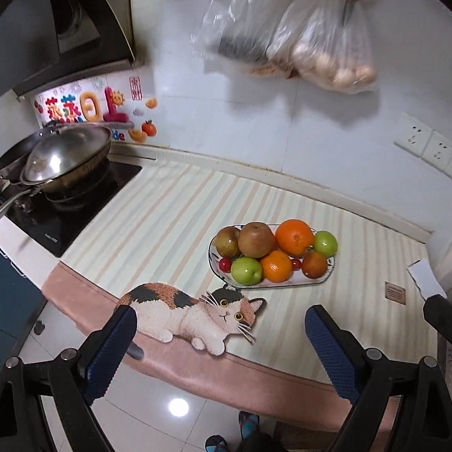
Facing the camera, which way do I nudge the wok at (75, 162) so it gets nearer the dark brownish fruit at (315, 262), my left or right? -> left
Which side edge, right or left, could the wok at (75, 162) reach only after the longer sideways trip? -> right
Which would be the incorrect pick if the instruction was 'take the one on the right in this view', the green apple at (247, 271) or the printed cat at (167, 312)? -> the printed cat
Looking through the camera, which side of the green apple at (247, 271) does the dark brownish fruit at (315, 262) sit on, right or left? -> right
